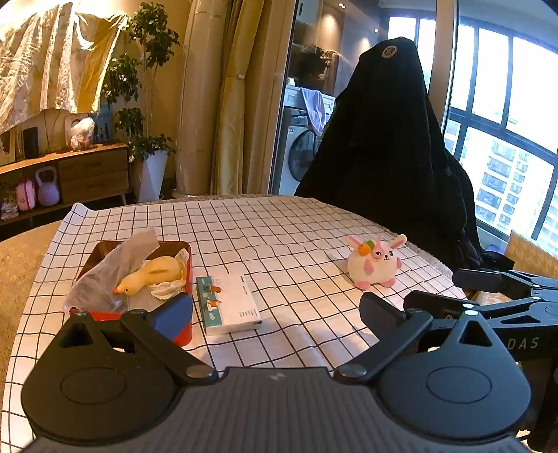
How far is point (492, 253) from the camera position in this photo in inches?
30.25

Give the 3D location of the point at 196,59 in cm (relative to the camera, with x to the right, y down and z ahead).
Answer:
(-55.8, -119.2, 145.2)

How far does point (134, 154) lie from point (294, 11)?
1456 mm

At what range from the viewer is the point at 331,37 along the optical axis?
86.39 inches

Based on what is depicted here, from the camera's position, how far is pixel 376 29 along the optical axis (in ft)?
7.65

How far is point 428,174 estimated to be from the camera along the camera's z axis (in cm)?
81.4

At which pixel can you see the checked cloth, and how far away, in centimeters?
[265, 230], 65.7 centimeters

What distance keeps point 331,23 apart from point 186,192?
2332mm

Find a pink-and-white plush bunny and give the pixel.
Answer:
[375, 263]

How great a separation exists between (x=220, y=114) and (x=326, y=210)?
1202 mm

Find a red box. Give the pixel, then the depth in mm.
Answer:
(187,265), 388 mm

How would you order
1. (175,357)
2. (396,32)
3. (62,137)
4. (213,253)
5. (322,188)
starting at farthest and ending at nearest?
(396,32)
(62,137)
(322,188)
(213,253)
(175,357)

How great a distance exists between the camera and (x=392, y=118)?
82.7cm

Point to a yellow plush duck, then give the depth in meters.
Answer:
[153, 275], 0.347 meters

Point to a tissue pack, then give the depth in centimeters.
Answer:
[228, 303], 38.0 centimeters

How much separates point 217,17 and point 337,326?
1.96 metres

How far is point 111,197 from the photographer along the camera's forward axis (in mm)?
1592

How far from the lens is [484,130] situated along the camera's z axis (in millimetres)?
1799

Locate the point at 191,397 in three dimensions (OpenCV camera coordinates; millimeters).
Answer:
(-20, 37, 49)

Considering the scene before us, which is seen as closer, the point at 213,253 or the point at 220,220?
the point at 213,253

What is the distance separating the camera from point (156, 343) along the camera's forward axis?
0.234 feet
